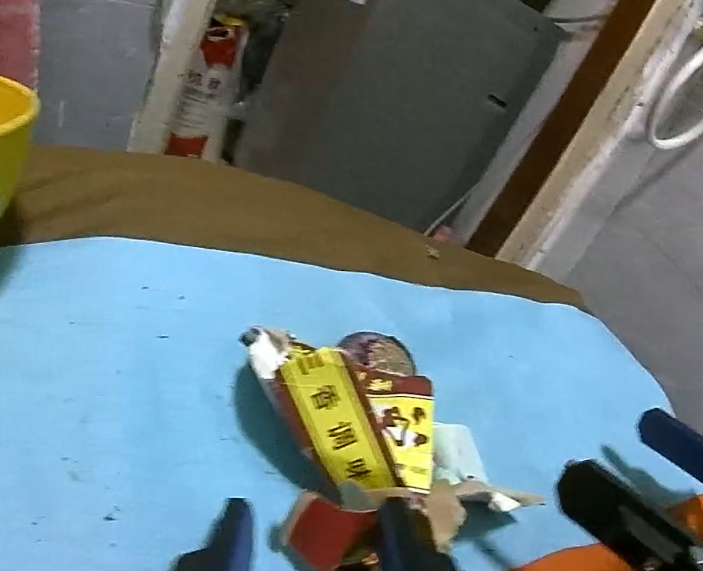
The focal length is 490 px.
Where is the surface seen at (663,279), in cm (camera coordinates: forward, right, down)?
(77.7, 58.1, -4.3)

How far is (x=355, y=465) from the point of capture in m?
0.12

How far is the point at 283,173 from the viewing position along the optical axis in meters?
1.16

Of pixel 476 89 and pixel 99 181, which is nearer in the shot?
pixel 99 181

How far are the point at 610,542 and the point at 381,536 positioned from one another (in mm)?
64

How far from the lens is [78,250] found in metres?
0.17

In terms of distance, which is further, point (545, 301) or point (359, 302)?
point (545, 301)

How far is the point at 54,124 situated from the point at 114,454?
565 millimetres

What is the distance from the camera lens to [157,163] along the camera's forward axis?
24.3 centimetres

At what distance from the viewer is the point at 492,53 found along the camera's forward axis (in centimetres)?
103.9

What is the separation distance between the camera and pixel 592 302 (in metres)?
0.91

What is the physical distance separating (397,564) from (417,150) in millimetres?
1151

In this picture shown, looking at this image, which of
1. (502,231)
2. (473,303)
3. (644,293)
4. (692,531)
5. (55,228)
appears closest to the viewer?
(692,531)

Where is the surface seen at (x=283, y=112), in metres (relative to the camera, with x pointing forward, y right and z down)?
(1.211, -0.166, -0.460)

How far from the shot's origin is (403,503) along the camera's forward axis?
0.11 m

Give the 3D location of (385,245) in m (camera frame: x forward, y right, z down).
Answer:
(0.266, 0.019, -0.022)

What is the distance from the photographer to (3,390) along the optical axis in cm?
10.9

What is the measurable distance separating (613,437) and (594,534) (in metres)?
0.13

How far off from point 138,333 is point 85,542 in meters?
0.07

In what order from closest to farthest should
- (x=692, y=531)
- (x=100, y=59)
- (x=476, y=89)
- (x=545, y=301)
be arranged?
(x=692, y=531), (x=545, y=301), (x=100, y=59), (x=476, y=89)

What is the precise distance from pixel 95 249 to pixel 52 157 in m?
0.09

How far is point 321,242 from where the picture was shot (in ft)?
0.79

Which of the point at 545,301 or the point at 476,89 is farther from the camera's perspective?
the point at 476,89
